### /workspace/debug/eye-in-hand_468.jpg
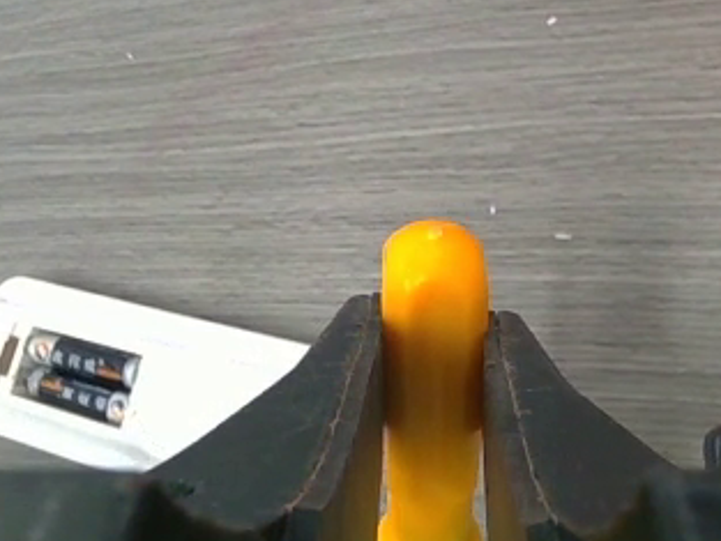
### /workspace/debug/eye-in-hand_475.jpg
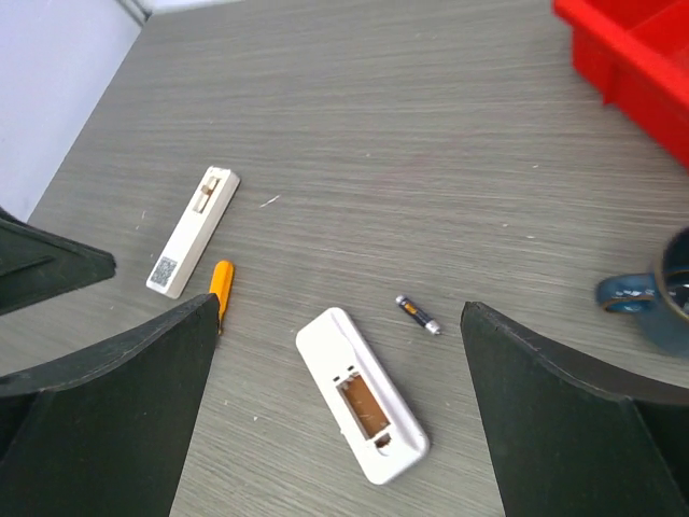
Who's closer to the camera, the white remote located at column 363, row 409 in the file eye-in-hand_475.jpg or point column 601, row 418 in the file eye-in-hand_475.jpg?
point column 601, row 418 in the file eye-in-hand_475.jpg
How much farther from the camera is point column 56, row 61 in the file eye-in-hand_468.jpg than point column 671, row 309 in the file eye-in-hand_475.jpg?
138 mm
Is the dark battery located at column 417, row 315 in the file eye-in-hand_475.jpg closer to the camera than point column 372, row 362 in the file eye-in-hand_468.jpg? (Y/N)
N
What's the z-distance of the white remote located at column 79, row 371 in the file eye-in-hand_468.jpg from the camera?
277 mm
